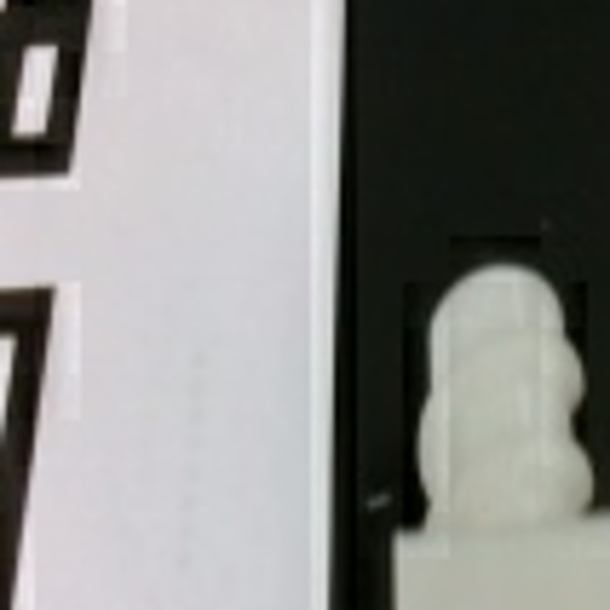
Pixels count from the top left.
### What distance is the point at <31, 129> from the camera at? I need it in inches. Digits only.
7.1

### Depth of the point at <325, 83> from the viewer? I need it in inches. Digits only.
6.9

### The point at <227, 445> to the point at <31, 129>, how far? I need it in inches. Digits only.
2.2

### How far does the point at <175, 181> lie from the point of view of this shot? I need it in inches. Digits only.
6.8

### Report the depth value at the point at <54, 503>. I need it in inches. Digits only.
6.0

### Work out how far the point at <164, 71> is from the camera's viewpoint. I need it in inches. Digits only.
7.1

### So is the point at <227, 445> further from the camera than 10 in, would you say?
No

